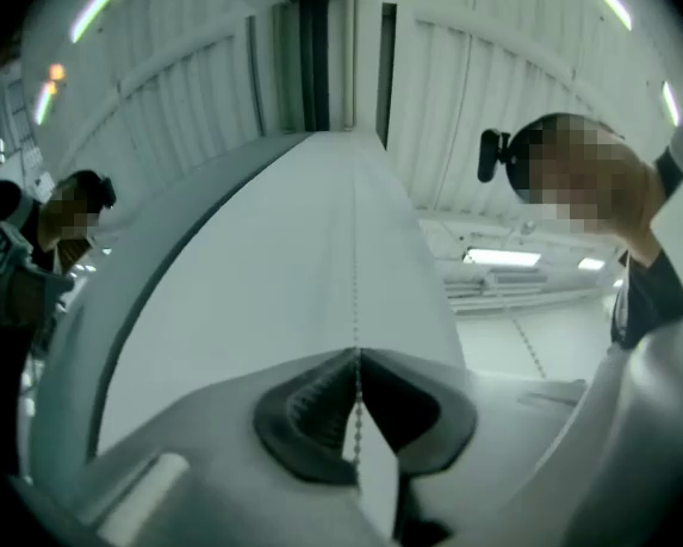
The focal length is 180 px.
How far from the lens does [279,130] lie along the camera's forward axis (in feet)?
2.707

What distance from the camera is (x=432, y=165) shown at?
1.219 m

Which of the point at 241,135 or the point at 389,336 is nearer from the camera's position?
the point at 389,336

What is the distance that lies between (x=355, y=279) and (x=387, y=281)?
30 mm

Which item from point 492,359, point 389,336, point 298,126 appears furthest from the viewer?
point 492,359

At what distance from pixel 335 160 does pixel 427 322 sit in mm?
442

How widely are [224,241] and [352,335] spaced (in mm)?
190

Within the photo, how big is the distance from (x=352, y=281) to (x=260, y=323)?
3.47 inches

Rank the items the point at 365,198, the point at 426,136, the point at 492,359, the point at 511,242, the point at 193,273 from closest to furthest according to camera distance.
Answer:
the point at 193,273 → the point at 365,198 → the point at 426,136 → the point at 511,242 → the point at 492,359

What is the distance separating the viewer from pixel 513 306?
2.095m

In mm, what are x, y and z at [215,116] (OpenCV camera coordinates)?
(-1052, -1259, 981)

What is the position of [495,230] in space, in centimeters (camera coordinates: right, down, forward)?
(156.4, -42.1, 144.0)

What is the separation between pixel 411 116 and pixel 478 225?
1.158 metres

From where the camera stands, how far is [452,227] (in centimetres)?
146.7

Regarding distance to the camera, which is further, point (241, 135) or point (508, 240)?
point (508, 240)

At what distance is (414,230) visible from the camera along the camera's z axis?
21.2 centimetres

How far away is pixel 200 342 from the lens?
0.136 metres

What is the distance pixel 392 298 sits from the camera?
0.152 metres

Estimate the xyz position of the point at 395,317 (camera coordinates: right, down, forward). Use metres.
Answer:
(0.044, 0.037, 0.144)

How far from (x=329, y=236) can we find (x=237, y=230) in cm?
12.6

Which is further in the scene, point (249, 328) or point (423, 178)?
point (423, 178)

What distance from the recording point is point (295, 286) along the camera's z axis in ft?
0.527

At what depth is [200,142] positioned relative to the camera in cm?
114.0
